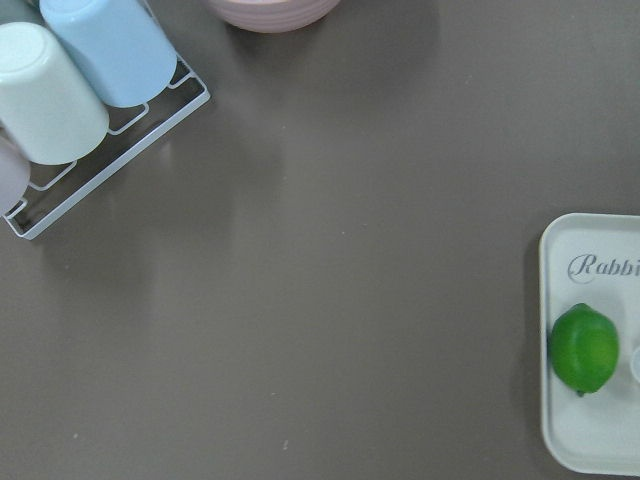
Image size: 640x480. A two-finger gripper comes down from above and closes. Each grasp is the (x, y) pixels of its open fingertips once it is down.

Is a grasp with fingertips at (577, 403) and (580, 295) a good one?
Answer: Yes

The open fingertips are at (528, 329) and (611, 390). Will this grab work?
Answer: Yes

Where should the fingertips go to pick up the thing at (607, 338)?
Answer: [[546, 391], [605, 308]]

